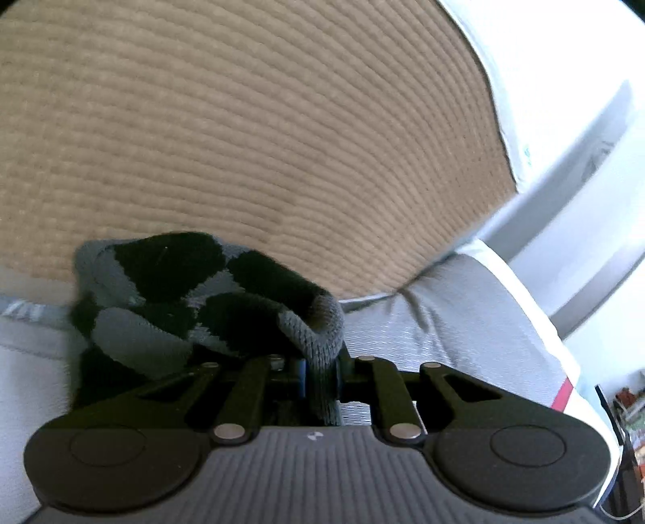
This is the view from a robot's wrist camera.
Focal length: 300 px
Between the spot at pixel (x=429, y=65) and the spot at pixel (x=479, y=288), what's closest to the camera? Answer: The closer one is the spot at pixel (x=429, y=65).
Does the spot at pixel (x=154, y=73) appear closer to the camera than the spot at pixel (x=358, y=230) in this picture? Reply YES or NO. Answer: YES
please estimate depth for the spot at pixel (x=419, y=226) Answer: That's 41.9 cm.
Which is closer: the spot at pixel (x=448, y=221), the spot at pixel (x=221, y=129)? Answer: Going with the spot at pixel (x=221, y=129).
